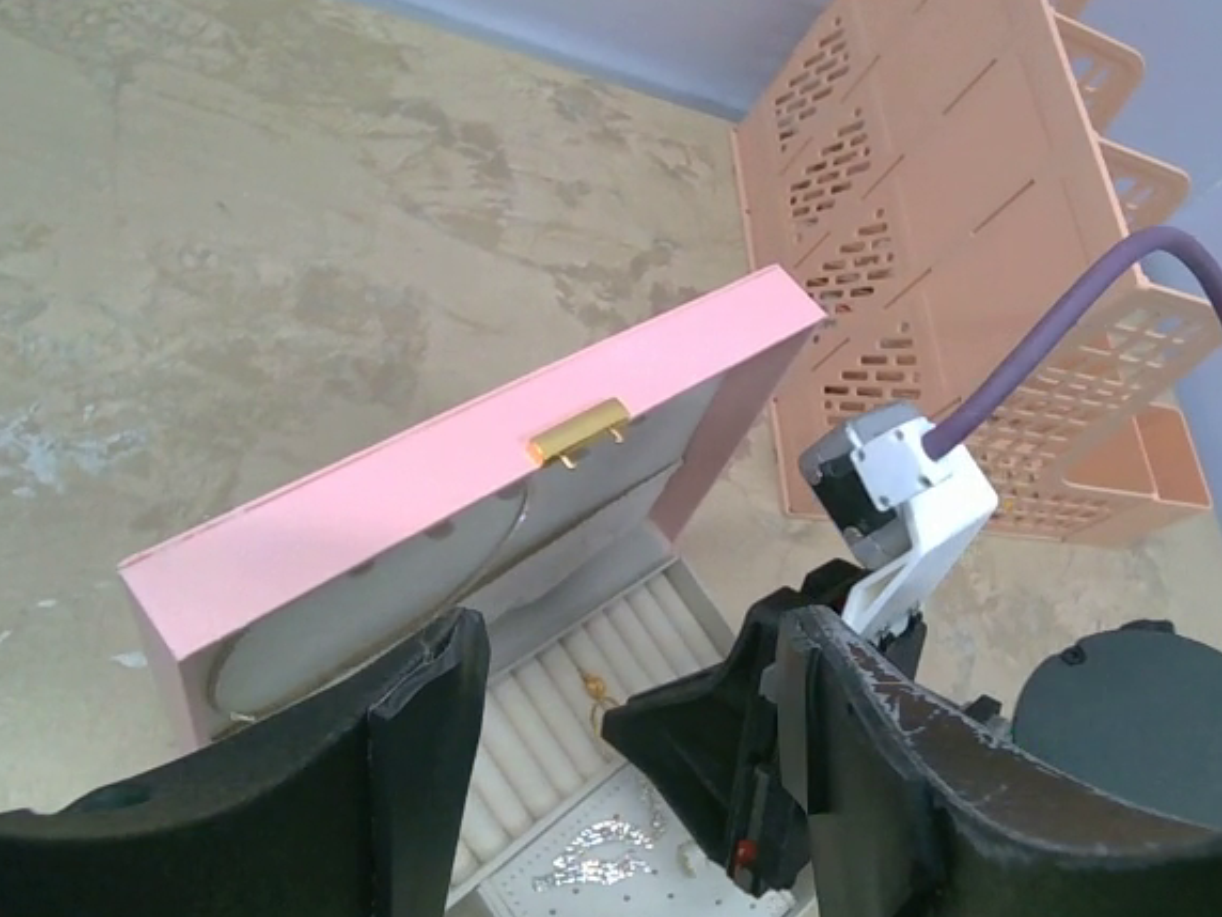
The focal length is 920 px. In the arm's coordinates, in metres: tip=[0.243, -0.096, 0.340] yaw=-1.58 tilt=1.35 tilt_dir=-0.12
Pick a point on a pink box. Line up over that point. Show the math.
Pink box: at (449, 505)
Spot straight below the gripper: (346, 841)
Gap right in the picture ≈ -0.019 m (measured parallel to the ground, though from here the point appears right of the landing spot)
Gap up in the picture ≈ 0.055 m
Picture right, in the arm's axes = (cos(yaw), sin(yaw)) = (cos(-1.58), sin(-1.58)) = (-0.009, -1.000)
Picture up, in the arm's axes = (-sin(yaw), cos(yaw)) = (1.000, -0.009)
Move = gap right × picture right + gap up × picture up = -0.019 × (-0.009, -1.000) + 0.055 × (1.000, -0.009) = (0.055, 0.019) m
Goal = tip + move = (0.243, -0.096) + (0.055, 0.019) = (0.298, -0.077) m
Length of the move = √(0.055² + 0.019²) = 0.058 m
Lined up already (within 0.02 m)? 0.058 ≥ 0.02, so no
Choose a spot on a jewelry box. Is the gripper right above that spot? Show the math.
Jewelry box: at (310, 586)
Spot straight below the gripper: (346, 841)
Gap right in the picture ≈ -0.047 m
Gap up in the picture ≈ 0.029 m
Picture right, in the arm's axes = (cos(yaw), sin(yaw)) = (cos(-1.58), sin(-1.58)) = (-0.009, -1.000)
Picture up, in the arm's axes = (-sin(yaw), cos(yaw)) = (1.000, -0.009)
Move = gap right × picture right + gap up × picture up = -0.047 × (-0.009, -1.000) + 0.029 × (1.000, -0.009) = (0.029, 0.047) m
Goal = tip + move = (0.243, -0.096) + (0.029, 0.047) = (0.272, -0.049) m
Length of the move = √(0.029² + 0.047²) = 0.055 m
Lined up (within 0.02 m)? 0.055 ≥ 0.02, so no
